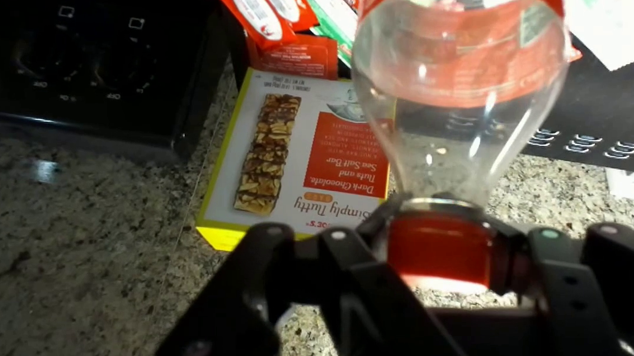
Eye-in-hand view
Input: The point at (227, 221) or the point at (37, 211): which one is farther away from the camera?
Output: The point at (37, 211)
Input: The point at (240, 218) or the point at (92, 175): which one is farther away from the camera?
Output: The point at (92, 175)
Input: Depth estimate for the point at (370, 205), please. Report lengths in cm.
Output: Roughly 32.1 cm
Input: Between the point at (370, 205) and the point at (240, 218), how far is it, in cm?
Output: Roughly 9.6 cm
Input: If I'm looking through this camera, how far away is the point at (606, 60), in cm?
Output: Roughly 31.4 cm
